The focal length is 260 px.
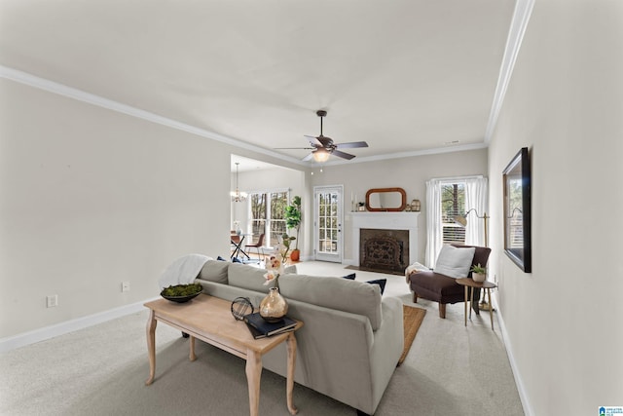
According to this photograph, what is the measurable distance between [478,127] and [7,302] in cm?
628

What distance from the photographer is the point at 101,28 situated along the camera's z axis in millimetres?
2012

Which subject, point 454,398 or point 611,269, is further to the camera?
point 454,398

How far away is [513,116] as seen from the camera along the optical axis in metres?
2.31

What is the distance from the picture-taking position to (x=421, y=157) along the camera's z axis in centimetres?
576

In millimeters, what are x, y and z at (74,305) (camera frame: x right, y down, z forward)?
(-2703, 1110, 3000)

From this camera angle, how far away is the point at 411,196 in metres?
5.90

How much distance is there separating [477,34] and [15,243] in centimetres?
461

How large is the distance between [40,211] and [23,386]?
1661 mm

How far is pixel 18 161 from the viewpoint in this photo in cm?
265

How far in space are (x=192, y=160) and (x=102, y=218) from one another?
1506 mm

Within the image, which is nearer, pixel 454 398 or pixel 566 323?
pixel 566 323

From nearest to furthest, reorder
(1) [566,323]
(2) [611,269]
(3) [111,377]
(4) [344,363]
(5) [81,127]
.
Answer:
(2) [611,269] < (1) [566,323] < (4) [344,363] < (3) [111,377] < (5) [81,127]

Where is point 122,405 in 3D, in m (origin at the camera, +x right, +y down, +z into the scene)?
(-1.32, 1.37, 1.83)

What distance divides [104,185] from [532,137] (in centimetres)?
429

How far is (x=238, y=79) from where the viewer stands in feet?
9.02

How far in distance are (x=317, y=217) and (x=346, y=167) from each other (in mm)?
1578

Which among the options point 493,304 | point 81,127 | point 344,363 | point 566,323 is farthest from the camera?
point 493,304

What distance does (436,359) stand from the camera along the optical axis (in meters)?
2.41

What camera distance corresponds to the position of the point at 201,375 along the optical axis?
2.15 meters

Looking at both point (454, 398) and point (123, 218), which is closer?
point (454, 398)

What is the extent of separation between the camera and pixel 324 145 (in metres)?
3.43

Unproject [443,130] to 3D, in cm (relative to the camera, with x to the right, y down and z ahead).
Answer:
(218, -129, 435)
